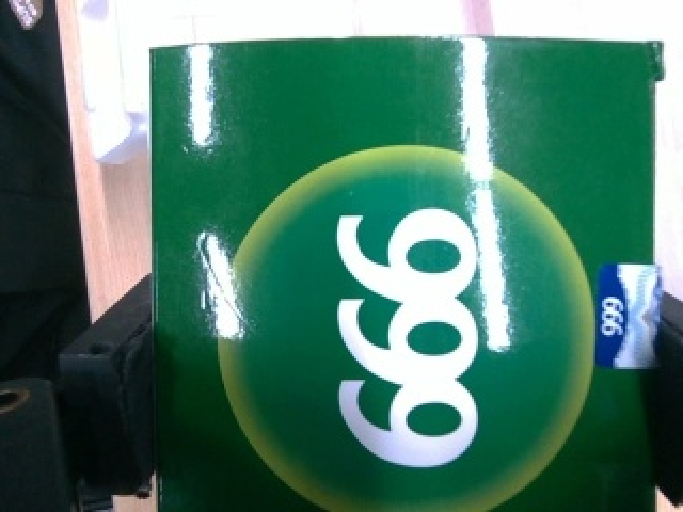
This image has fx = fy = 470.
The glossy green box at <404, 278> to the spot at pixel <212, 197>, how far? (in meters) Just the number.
0.031
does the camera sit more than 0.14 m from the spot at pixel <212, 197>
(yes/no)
No
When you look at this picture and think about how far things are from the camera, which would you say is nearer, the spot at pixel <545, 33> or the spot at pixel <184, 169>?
spot at pixel <184, 169>
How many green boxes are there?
There is one green box.
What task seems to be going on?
The gripper seems to be gripping or handling a box.
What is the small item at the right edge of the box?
A blue and white sticker or seal.
